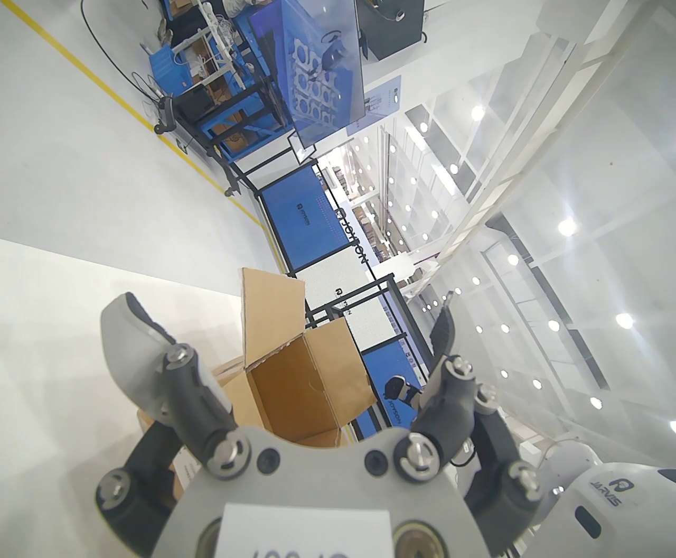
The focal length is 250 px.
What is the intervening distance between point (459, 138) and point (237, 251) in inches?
175.09

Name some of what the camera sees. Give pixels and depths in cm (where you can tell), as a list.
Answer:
- blue strip (304, 224): 363.3 cm
- blue sign (384, 99): 329.7 cm
- white sticker (302, 531)
- white perforated panel (329, 277): 343.5 cm
- cardboard box (294, 380): 58.1 cm

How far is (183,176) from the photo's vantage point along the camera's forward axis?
204.2cm

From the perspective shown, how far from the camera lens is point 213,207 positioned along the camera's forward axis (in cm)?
231.6

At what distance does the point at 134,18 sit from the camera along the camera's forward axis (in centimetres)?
231.8

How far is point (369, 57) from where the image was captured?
9.864ft

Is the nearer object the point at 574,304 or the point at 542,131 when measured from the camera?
the point at 542,131

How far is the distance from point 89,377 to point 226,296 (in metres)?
0.382

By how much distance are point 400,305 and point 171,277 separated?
1252mm

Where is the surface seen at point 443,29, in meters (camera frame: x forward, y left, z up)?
(2.758, -1.418, 2.994)

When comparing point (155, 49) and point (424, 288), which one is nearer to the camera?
point (155, 49)

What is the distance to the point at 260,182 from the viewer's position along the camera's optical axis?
375.4 centimetres

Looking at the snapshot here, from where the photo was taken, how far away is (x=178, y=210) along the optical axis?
1.768 metres

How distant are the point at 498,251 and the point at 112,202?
6.441 meters

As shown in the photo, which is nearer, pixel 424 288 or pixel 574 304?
pixel 574 304

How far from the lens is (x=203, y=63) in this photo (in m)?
2.411

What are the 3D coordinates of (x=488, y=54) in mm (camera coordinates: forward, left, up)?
(2965, -2097, 2908)

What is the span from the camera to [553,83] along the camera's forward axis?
2.845m
